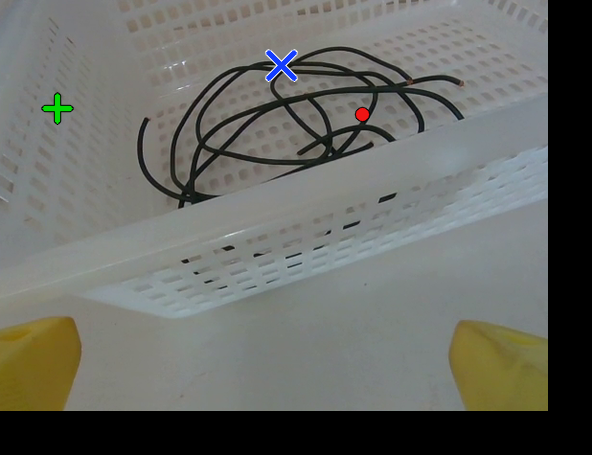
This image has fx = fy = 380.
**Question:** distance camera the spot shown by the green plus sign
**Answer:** 18.3 cm from the camera.

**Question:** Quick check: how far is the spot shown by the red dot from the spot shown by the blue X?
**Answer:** About 8.8 cm.

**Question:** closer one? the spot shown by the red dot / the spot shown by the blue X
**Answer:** The spot shown by the red dot sits closer.

